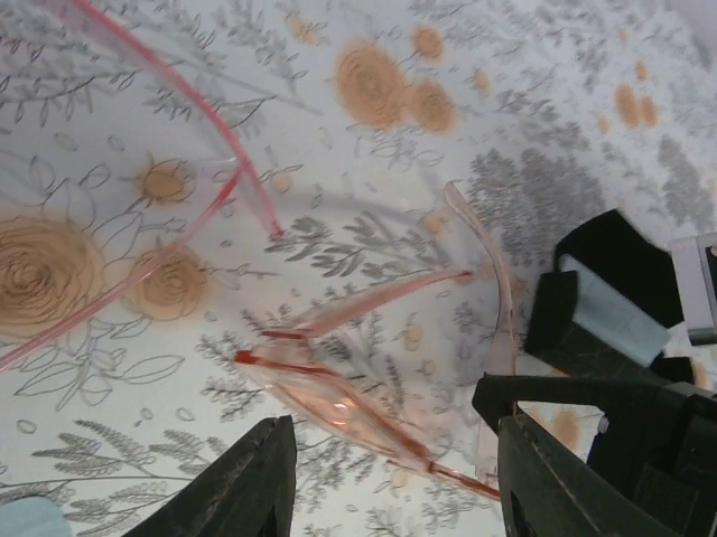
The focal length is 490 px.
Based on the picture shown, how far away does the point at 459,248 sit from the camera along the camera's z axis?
27.1cm

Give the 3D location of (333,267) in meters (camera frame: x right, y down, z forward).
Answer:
(-0.011, 0.000, 0.225)

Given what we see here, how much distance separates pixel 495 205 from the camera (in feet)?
0.961

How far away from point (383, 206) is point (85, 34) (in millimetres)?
140

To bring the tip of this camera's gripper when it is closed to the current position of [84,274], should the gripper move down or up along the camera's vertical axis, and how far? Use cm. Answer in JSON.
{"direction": "up", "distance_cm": 3.2}

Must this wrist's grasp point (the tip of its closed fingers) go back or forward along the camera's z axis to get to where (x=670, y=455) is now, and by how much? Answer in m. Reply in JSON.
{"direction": "forward", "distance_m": 0.058}

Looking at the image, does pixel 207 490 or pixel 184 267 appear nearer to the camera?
pixel 207 490

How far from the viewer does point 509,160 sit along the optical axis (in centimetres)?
30.6

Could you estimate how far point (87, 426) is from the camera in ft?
0.543

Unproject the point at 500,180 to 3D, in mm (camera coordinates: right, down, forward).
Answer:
(89, -55, 299)

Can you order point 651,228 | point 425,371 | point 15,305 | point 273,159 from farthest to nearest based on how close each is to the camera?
1. point 651,228
2. point 425,371
3. point 273,159
4. point 15,305

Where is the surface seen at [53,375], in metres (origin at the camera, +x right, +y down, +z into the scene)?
(-0.099, 0.035, 0.162)

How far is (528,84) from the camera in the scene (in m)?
0.328

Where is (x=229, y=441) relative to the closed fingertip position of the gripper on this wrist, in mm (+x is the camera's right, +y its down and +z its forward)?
(-57, 33, 95)

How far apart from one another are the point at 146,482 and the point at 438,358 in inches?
5.67

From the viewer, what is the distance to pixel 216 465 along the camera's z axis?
7.3 centimetres

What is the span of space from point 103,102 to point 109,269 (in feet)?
0.200

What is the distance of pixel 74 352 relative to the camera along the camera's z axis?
16.6 centimetres

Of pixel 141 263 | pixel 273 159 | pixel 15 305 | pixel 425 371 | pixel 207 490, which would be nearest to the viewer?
pixel 207 490

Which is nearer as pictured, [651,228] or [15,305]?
[15,305]

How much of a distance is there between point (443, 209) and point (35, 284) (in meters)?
0.189

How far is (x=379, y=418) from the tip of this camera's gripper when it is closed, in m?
0.139

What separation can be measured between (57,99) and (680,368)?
0.413 meters

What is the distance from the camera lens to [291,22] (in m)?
0.228

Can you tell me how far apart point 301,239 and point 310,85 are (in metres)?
0.075

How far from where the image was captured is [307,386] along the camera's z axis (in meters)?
0.211
